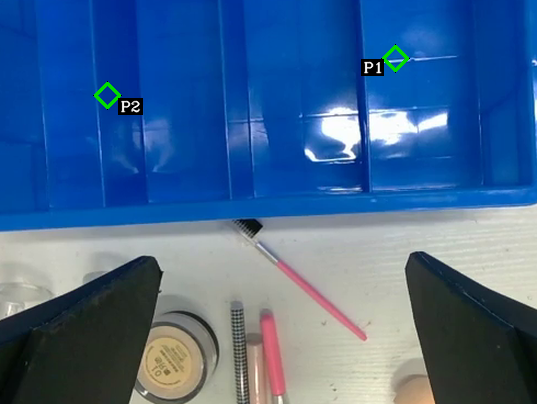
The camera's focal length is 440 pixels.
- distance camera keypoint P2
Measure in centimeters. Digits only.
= 28.8
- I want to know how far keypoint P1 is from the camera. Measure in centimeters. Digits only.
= 29.4
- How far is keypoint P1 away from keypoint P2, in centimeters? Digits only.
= 19.3
